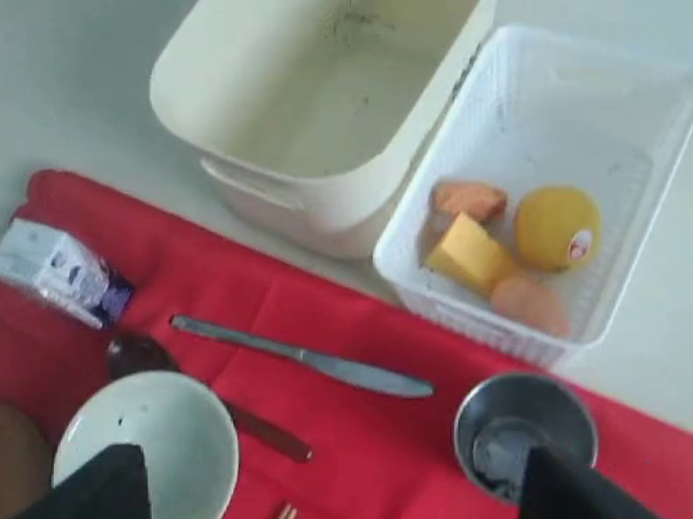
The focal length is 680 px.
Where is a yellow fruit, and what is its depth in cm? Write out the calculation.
Position in the image: (558, 227)
Endpoints: (514, 228), (599, 228)
Apparent size = 599 - 514 = 85 px
Actual size ≈ 5.5 cm
Distance from the camera = focal length · actual size / apparent size = 680 · 5.5 / 85 = 44.0 cm
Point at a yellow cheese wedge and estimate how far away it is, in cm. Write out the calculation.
Position in the image: (465, 256)
Endpoints: (443, 237), (500, 278)
Apparent size = √((500 - 443)² + (278 - 237)²) = 70 px
Actual size ≈ 5.2 cm
Distance from the camera = focal length · actual size / apparent size = 680 · 5.2 / 70 = 50.5 cm
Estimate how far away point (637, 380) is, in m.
0.462
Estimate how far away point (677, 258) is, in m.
0.488
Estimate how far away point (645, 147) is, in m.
0.514
